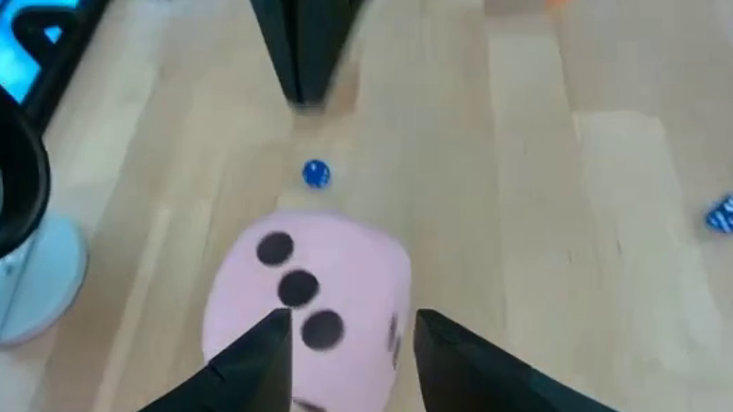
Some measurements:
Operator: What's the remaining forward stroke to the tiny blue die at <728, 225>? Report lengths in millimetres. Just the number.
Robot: 130
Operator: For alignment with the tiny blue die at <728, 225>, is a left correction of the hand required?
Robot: no
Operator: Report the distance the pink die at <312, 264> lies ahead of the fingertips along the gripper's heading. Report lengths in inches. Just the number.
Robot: 3.3
